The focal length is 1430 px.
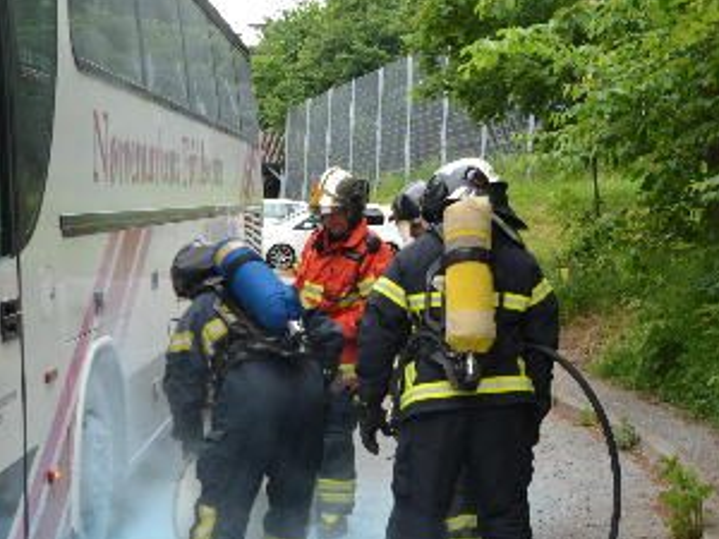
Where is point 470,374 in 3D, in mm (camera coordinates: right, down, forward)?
(404, 385, 5240)

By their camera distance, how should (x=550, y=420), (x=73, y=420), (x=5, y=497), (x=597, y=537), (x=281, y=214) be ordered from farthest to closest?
(x=281, y=214) > (x=550, y=420) > (x=597, y=537) > (x=73, y=420) > (x=5, y=497)

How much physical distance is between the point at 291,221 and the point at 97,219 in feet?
70.2

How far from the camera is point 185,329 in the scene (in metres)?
5.74

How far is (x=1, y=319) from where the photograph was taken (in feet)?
15.6

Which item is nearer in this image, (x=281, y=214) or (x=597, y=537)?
(x=597, y=537)

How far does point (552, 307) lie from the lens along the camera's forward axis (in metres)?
5.63

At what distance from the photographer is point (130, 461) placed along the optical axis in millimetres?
7185

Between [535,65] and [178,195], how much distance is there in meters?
6.52

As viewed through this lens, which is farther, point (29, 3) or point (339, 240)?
point (339, 240)

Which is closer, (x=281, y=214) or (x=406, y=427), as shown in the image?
(x=406, y=427)

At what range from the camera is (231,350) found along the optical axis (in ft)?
18.7

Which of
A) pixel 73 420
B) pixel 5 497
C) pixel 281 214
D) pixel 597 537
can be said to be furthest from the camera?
pixel 281 214

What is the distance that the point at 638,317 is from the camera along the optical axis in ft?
44.7

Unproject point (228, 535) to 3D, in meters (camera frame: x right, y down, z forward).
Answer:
(-0.51, 1.05, 5.57)

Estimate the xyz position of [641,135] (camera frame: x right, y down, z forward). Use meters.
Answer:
(2.09, -0.99, 10.98)

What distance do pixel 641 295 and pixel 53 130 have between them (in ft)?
31.5

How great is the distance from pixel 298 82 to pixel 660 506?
4773cm

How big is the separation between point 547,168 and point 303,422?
905 cm

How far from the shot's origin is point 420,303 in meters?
5.48

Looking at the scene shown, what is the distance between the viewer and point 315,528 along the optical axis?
24.4ft

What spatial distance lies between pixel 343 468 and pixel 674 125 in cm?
460

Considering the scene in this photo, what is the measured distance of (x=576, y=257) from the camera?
16.5 meters
